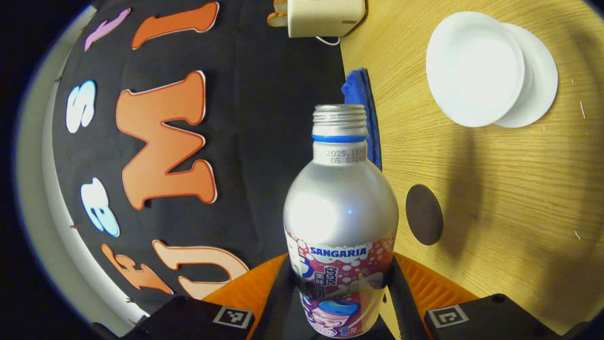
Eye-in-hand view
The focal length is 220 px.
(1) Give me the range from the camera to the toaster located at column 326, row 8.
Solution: About 30.8 centimeters from the camera.
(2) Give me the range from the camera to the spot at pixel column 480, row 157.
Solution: About 14.7 centimeters from the camera.
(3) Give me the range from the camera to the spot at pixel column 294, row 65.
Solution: About 54.2 centimeters from the camera.
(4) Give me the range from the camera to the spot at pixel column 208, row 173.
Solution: About 53.8 centimeters from the camera.
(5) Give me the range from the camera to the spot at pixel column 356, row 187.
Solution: About 9.0 centimeters from the camera.
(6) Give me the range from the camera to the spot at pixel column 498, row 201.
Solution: About 12.8 centimeters from the camera.
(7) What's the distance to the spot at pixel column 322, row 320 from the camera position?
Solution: 10.8 centimeters or so.
